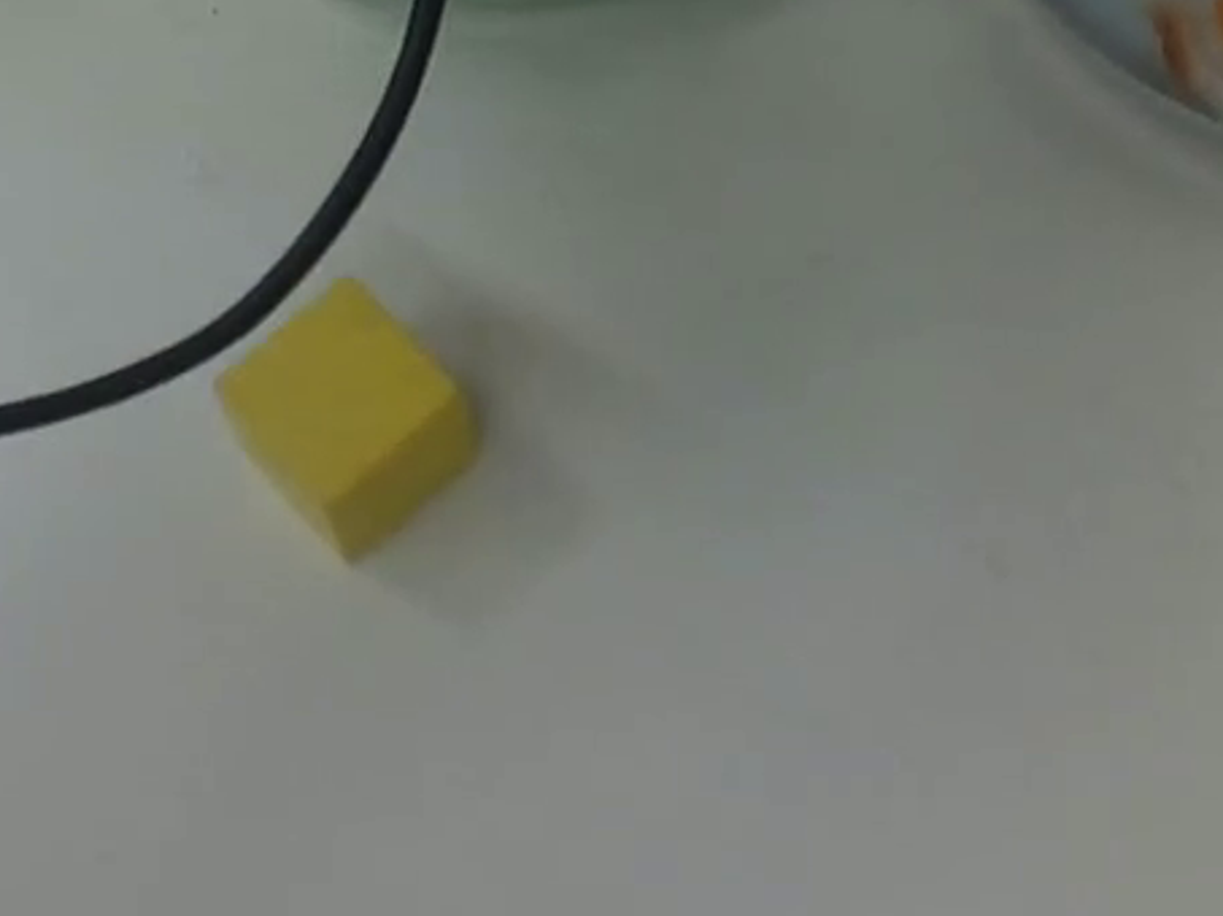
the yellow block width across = 1.5 in
